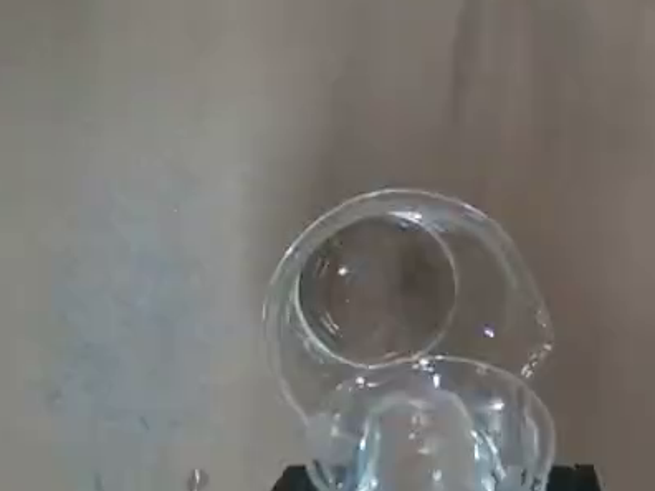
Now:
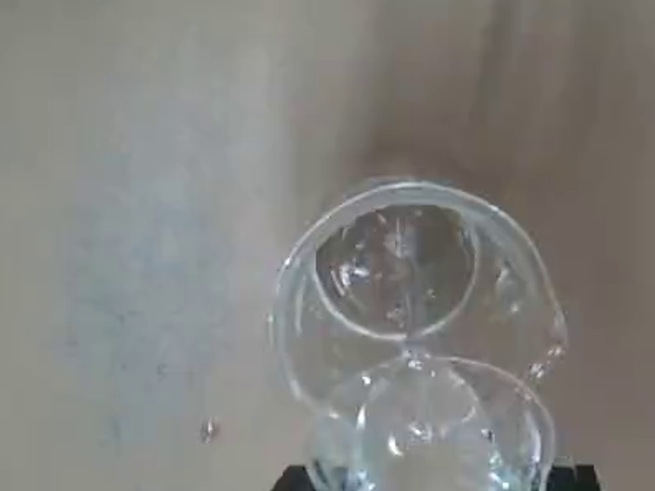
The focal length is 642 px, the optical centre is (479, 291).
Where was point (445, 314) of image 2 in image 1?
[429, 341]
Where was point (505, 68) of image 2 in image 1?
[469, 101]
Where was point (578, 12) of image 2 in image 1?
[533, 46]
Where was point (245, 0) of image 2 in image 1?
[219, 49]
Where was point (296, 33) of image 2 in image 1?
[269, 78]
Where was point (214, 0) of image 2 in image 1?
[188, 51]
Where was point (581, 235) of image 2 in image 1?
[555, 255]
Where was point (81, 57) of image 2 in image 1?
[60, 109]
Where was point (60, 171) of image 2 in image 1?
[38, 221]
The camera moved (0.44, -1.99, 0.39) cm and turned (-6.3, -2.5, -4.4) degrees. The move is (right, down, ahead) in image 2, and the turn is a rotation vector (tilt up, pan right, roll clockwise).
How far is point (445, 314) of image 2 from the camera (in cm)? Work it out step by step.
Match in image 1: (429, 341)
Lens distortion: small
With the camera's turn undone = (429, 341) rotated by (6.3, 2.5, 4.4) degrees = (456, 267)
Parallax in y = 267 - 314 = -47 px
Pixels from centre = 267 - 291 = -24 px
Depth = (focal length * move down - pixels from centre * move ahead) / parallax = (642 * (-1.99) - (-24) * 0.39) / (-47) = (-1277.58 - (-9.36)) / (-47) = -1268.22 / (-47) = 27.0 cm
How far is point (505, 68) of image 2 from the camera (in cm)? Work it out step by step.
Match in image 1: (469, 101)
Lens distortion: small
With the camera's turn undone = (469, 101) rotated by (6.3, 2.5, 4.4) degrees = (515, 22)
Parallax in y = 22 - 68 = -46 px
Pixels from centre = 22 - 291 = -269 px
Depth = (focal length * move down - pixels from centre * move ahead) / parallax = (642 * (-1.99) - (-269) * 0.39) / (-46) = (-1277.58 - (-104.91)) / (-46) = -1172.67 / (-46) = 25.5 cm
